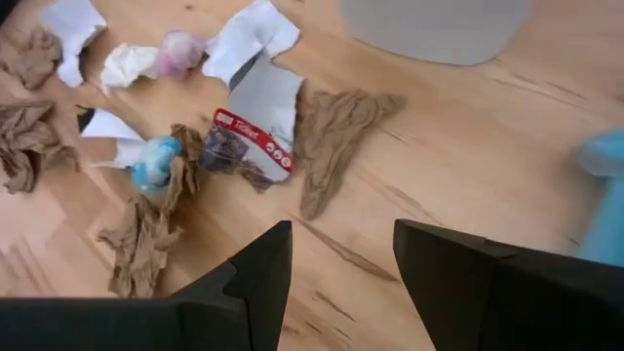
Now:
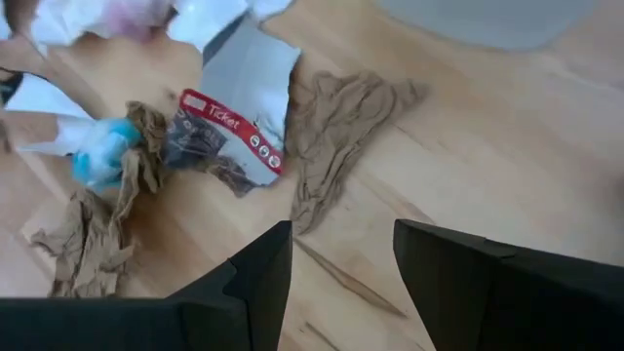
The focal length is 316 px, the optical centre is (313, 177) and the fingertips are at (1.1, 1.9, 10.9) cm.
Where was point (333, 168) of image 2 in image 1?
[332, 164]
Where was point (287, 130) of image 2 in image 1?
[295, 137]
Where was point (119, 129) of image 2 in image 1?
[167, 143]
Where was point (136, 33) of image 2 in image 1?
[177, 74]
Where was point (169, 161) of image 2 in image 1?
[205, 165]
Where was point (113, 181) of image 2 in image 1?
[162, 185]
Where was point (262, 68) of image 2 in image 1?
[274, 92]
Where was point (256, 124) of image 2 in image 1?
[271, 134]
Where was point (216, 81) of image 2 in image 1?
[240, 103]
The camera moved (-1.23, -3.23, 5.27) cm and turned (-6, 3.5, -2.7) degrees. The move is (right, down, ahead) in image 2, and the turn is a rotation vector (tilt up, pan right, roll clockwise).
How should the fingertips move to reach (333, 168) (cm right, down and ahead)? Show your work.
In image 1: (332, 164)
Lens distortion: small
With the camera's turn undone = (332, 164) rotated by (6, -3.5, 2.7) degrees = (314, 131)
Parallax in y = 131 - 168 = -37 px
Pixels from centre = 131 - 177 = -46 px
Depth = (focal length * move down - pixels from centre * move ahead) / parallax = (316 * (-3.23) - (-46) * 5.27) / (-37) = (-1020.68 - (-242.42)) / (-37) = -778.26 / (-37) = 21.0 cm
Right of the camera = (x - centre x) * depth / focal length = (333 - 313) * 21.0 / 316 = 1.3 cm
Down from the camera = (y - centre y) * depth / focal length = (168 - 177) * 21.0 / 316 = -0.6 cm
Offset = (right, down, depth) - fingertips = (1.3, -0.6, 21.0) - (1.1, 1.9, 10.9) = (0.2, -2.5, 10.1) cm
Between the fingers? no
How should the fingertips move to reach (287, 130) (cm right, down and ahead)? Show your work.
In image 1: (295, 137)
Lens distortion: small
With the camera's turn undone = (295, 137) rotated by (6, -3.5, 2.7) degrees = (278, 101)
Parallax in y = 101 - 130 = -29 px
Pixels from centre = 101 - 177 = -76 px
Depth = (focal length * move down - pixels from centre * move ahead) / parallax = (316 * (-3.23) - (-76) * 5.27) / (-29) = (-1020.68 - (-400.52)) / (-29) = -620.16 / (-29) = 21.4 cm
Right of the camera = (x - centre x) * depth / focal length = (287 - 313) * 21.4 / 316 = -1.8 cm
Down from the camera = (y - centre y) * depth / focal length = (130 - 177) * 21.4 / 316 = -3.2 cm
Offset = (right, down, depth) - fingertips = (-1.8, -3.2, 21.4) - (1.1, 1.9, 10.9) = (-2.9, -5.1, 10.5) cm
Between the fingers? no
